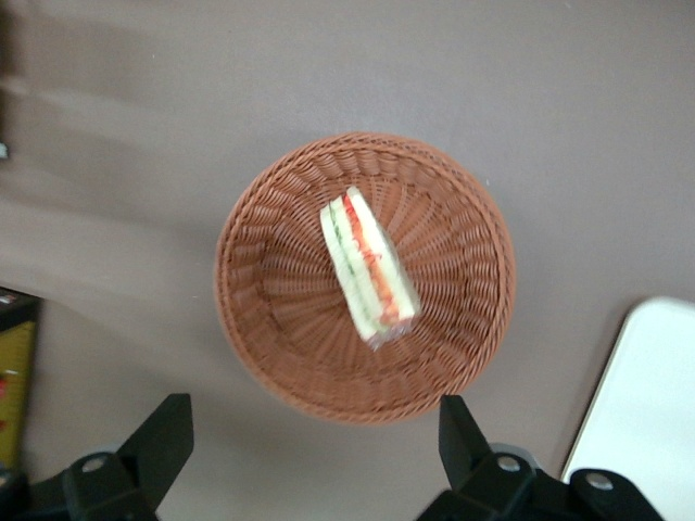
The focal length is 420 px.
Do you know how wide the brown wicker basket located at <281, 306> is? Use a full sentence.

The width of the brown wicker basket located at <281, 306> is 29.0 cm.

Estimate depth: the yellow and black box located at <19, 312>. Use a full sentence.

The distance between the camera and the yellow and black box located at <19, 312> comes out to 45.0 cm.

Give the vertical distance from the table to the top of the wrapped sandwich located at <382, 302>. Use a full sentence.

Measured up from the table, the highest point of the wrapped sandwich located at <382, 302> is at 13.1 cm.

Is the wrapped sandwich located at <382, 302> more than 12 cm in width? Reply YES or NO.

NO

